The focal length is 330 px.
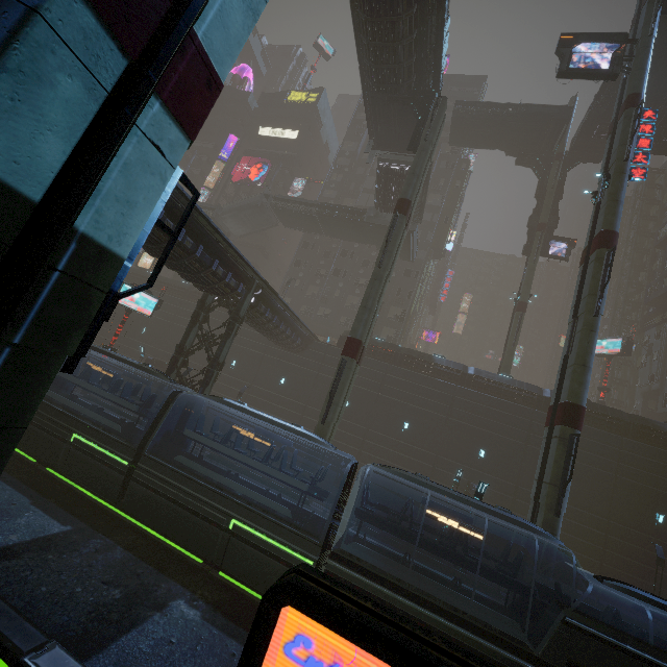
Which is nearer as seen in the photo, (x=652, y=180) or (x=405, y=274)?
(x=405, y=274)

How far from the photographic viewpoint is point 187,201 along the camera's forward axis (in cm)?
1384

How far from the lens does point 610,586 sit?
32.6 feet

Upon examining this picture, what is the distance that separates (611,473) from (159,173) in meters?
32.4

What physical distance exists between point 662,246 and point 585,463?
1619 inches

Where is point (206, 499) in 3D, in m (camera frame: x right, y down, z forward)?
(-4.66, 6.12, 12.27)

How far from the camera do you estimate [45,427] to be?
48.5ft

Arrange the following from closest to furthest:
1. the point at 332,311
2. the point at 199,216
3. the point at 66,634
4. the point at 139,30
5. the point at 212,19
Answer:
the point at 139,30 → the point at 212,19 → the point at 66,634 → the point at 199,216 → the point at 332,311

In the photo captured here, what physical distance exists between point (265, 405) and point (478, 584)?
2297cm

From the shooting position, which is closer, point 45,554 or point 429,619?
point 429,619

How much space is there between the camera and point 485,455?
26484mm

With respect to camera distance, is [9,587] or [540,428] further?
[540,428]

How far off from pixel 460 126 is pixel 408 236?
15.6 meters

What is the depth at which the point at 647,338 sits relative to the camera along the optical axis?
45.2m

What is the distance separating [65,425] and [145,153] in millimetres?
15210

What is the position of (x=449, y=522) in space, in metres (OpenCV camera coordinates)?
(3.68, 5.99, 10.56)

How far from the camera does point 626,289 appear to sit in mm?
49312

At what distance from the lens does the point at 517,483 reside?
25.6 m

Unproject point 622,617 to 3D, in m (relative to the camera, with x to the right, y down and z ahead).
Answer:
(9.40, 9.23, 10.84)

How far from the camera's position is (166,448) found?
47.3 ft

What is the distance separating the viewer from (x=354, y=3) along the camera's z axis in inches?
806

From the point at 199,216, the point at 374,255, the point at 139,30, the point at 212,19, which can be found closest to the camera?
the point at 139,30

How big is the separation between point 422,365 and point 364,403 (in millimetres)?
6326
